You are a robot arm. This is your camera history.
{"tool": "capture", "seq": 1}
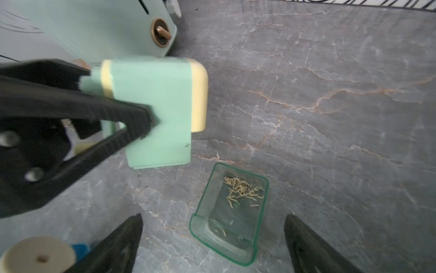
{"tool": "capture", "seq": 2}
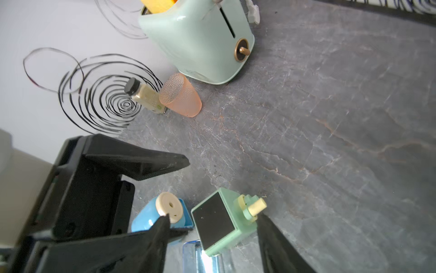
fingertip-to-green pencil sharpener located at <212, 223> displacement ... Left: 2 mm, down: 76 mm, forward: 53 mm.
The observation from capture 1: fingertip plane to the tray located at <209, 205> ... 50 mm.
